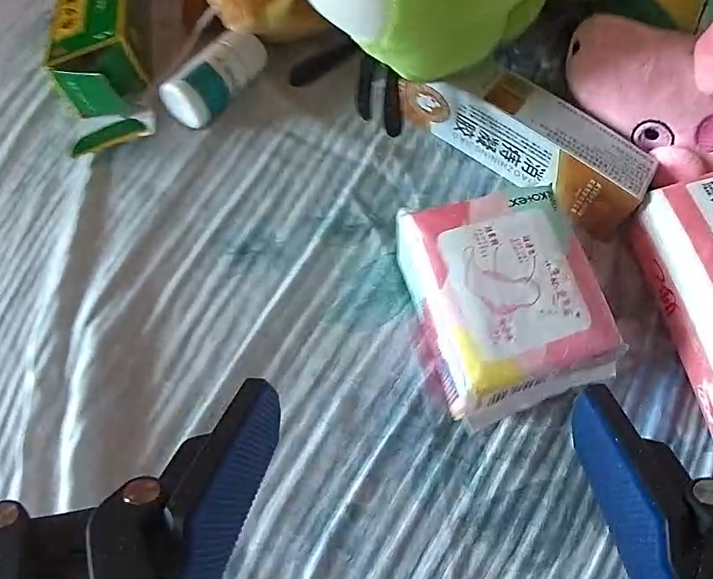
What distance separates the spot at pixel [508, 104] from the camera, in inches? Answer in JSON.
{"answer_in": 8.6}
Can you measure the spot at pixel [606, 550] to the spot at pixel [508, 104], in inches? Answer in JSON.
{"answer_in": 8.2}
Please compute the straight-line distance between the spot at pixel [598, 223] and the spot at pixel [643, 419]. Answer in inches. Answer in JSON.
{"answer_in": 3.9}
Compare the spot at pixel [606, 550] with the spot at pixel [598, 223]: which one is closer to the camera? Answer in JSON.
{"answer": "spot at pixel [606, 550]"}
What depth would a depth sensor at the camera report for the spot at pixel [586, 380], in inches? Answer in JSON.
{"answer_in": 7.5}
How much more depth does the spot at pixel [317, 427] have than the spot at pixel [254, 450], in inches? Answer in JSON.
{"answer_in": 4.2}
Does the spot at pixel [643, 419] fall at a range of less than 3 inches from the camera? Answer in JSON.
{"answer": false}
